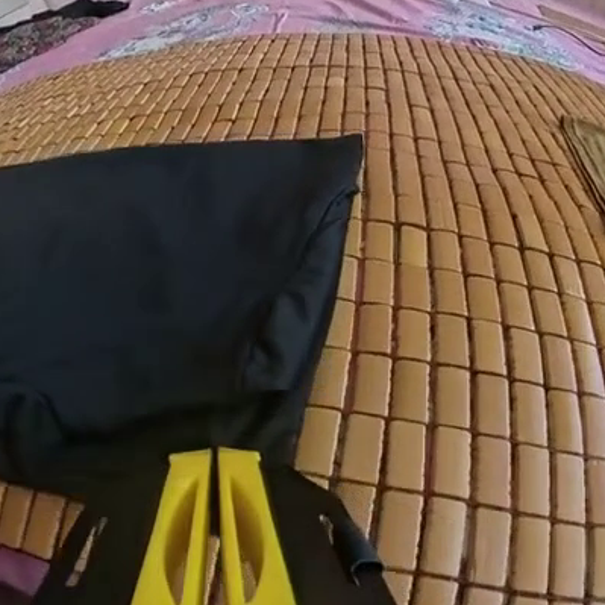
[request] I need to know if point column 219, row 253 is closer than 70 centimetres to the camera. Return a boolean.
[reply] true
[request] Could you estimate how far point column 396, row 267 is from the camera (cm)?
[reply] 30.3 centimetres
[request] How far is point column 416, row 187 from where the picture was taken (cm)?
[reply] 36.4 centimetres
